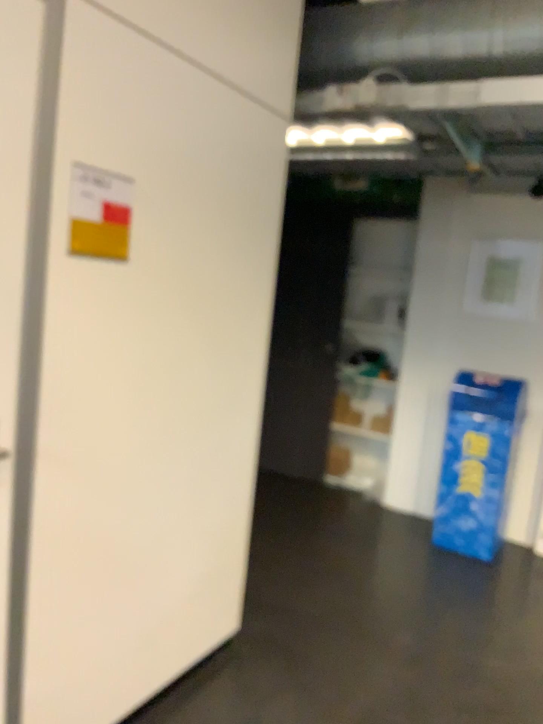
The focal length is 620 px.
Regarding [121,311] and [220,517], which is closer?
[121,311]

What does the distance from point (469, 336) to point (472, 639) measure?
1.96 meters

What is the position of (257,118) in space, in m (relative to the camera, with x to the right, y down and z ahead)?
(-0.05, -0.83, 2.15)

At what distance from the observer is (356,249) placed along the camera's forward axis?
4766 mm

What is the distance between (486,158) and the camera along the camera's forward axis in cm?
278

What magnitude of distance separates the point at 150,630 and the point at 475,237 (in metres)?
3.13

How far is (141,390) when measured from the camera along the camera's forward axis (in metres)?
1.83

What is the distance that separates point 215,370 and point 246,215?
56cm

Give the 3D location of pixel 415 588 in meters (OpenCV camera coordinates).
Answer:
(0.74, 1.17, 3.19)

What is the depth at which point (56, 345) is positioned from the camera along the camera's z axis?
152 cm

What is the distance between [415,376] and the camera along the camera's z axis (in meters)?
4.27

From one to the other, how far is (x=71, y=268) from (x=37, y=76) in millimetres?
429

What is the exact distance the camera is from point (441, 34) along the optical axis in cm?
230

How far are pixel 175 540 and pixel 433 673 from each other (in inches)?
48.6

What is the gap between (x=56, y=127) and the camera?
1428 mm

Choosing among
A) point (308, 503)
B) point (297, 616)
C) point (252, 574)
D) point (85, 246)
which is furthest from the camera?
point (308, 503)

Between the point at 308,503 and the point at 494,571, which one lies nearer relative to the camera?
the point at 494,571

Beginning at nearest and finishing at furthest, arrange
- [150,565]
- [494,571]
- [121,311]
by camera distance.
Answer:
[121,311], [150,565], [494,571]

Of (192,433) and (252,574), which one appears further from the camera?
(252,574)

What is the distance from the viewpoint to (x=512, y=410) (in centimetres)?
356

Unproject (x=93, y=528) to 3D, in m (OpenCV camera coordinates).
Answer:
(-0.50, 0.47, 1.73)

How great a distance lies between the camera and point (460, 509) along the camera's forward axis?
146 inches

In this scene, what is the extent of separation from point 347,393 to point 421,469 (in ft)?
2.80
